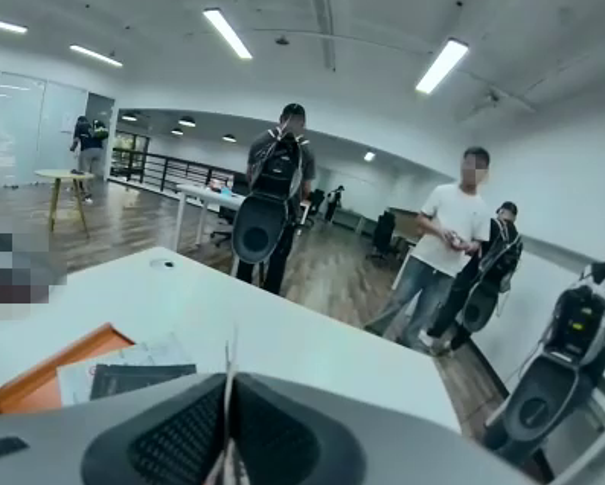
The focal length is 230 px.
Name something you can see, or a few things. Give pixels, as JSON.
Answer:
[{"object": "thin packet", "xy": [229, 357]}]

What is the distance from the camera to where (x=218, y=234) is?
10.073ft

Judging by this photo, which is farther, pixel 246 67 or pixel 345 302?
pixel 246 67

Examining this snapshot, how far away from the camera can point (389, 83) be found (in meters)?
3.712

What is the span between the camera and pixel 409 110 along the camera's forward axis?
12.492ft

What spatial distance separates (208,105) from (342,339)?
513.9cm

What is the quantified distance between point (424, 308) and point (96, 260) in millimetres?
2806

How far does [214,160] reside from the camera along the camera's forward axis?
16.242ft

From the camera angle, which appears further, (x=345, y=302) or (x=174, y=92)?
(x=174, y=92)

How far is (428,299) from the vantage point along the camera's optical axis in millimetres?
1699

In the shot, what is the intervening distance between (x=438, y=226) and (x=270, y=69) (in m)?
4.099

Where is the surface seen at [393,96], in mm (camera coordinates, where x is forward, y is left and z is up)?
(3780, -1691, 2488)

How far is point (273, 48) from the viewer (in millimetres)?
3675

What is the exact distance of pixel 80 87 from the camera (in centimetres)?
305.4

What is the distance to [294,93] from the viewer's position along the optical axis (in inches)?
156.75

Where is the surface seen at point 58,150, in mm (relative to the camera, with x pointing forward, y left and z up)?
(3015, 5003, 2199)

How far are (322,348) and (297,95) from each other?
459.4cm

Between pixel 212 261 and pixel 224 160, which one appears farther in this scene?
pixel 224 160
